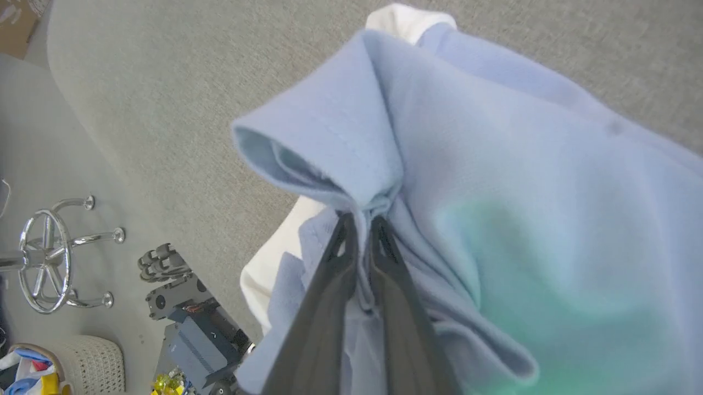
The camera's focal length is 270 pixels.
<question>camera to the point at 48,259 distance pls</question>
<answer>84.0cm</answer>
<question>camera to the point at 264,71 distance pls</question>
<answer>16.5cm</answer>
<question>camera to the point at 640,48 distance pls</question>
<answer>10.7cm</answer>
<question>camera to the point at 576,55 distance pls</question>
<answer>11.3cm</answer>
<question>camera to the point at 291,66 distance pls</question>
<answer>15.9cm</answer>
<question>what's the real distance the point at 48,259 to the point at 264,71</question>
<answer>119.6cm</answer>
